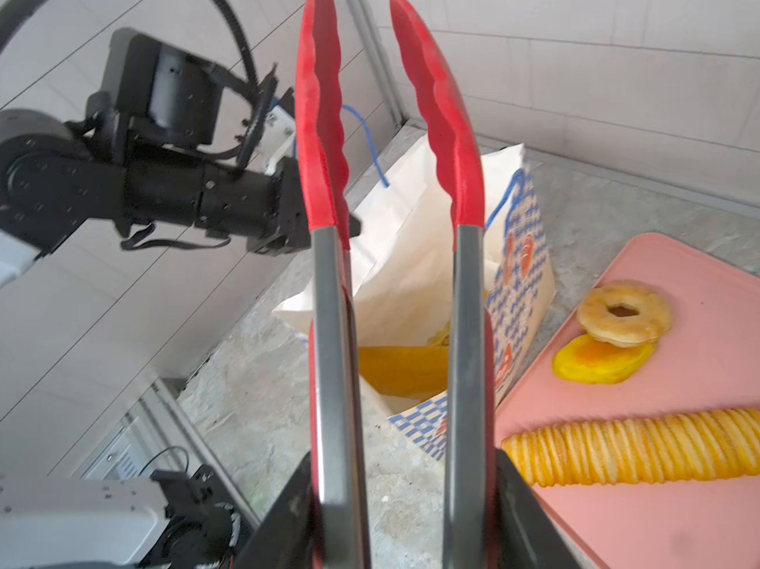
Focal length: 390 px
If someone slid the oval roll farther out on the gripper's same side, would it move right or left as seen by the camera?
right
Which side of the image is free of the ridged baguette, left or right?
left
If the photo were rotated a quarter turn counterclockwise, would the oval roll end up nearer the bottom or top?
top
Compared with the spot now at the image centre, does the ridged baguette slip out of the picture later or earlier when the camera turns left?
earlier
